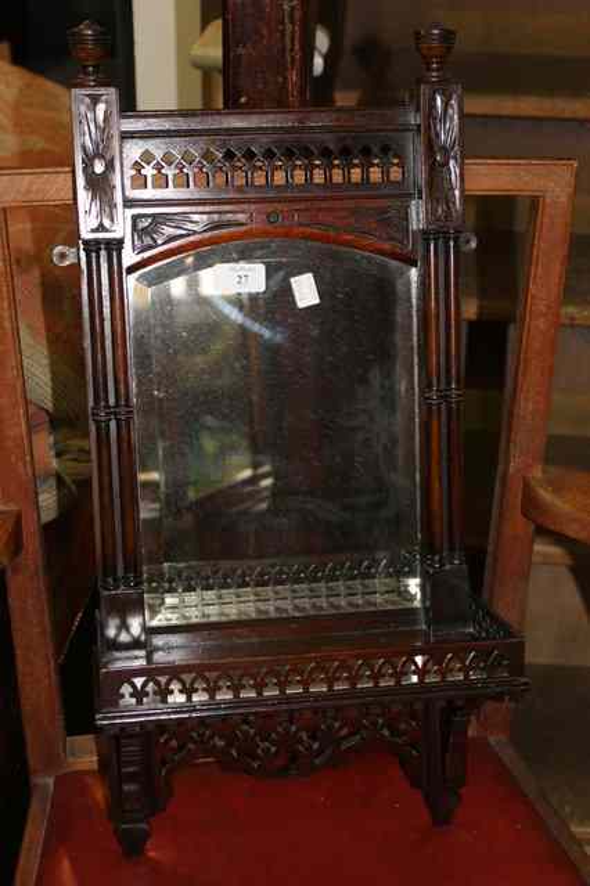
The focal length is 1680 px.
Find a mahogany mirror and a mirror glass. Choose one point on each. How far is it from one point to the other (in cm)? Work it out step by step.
Mahogany mirror: at (279, 438), depth: about 163.4 cm
Mirror glass: at (277, 432), depth: about 163.2 cm
Difference across the image: about 0.6 cm
Depth difference = 163.4 - 163.2 = 0.2 cm
Total distance = sqrt(difference across the image^2 + depth difference^2) = sqrt(0.6^2 + 0.2^2) = 0.6 cm
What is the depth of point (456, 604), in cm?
164.0
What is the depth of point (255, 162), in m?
1.577
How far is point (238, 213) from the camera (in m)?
1.578
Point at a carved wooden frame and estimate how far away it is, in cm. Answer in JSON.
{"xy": [313, 202], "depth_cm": 158.7}
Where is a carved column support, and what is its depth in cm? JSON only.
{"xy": [108, 344], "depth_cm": 155.6}
